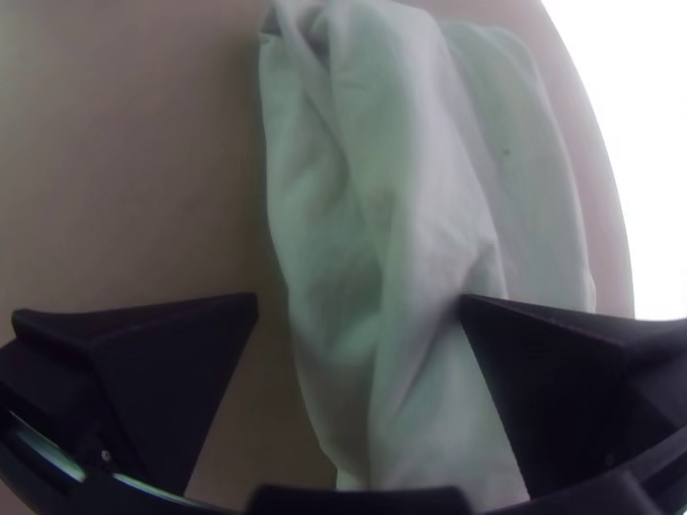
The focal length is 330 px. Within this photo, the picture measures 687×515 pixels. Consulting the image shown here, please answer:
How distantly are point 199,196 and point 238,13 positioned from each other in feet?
0.348

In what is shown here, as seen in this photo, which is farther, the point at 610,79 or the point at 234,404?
the point at 610,79

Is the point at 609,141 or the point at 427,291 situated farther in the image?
the point at 609,141

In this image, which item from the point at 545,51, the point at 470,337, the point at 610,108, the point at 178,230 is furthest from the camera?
the point at 610,108

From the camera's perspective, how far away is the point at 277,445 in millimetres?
139

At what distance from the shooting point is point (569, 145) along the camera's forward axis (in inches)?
9.77

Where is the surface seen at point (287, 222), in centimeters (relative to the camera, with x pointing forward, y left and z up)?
(11.9, 2.1, 1.3)

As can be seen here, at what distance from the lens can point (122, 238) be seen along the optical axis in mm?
117

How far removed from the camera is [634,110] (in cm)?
32.5

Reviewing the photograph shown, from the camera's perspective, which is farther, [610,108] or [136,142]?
[610,108]

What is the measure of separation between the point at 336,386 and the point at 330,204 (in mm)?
66

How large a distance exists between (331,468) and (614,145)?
1.571 ft

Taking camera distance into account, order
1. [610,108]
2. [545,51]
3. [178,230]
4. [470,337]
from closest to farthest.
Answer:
[470,337] < [178,230] < [545,51] < [610,108]

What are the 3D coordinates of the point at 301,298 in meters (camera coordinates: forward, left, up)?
(0.116, 0.015, -0.015)

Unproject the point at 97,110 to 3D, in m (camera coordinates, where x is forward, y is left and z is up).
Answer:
(0.111, 0.118, 0.064)

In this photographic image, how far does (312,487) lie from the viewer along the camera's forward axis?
0.144 meters

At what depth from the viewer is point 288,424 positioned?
14.2 cm

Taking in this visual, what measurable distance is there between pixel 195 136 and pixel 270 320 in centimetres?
8.9

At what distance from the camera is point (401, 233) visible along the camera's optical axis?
96mm

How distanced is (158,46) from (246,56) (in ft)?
0.161

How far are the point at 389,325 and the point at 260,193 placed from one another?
8.4cm

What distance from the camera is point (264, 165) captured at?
0.143 meters

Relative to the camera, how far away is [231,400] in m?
0.133
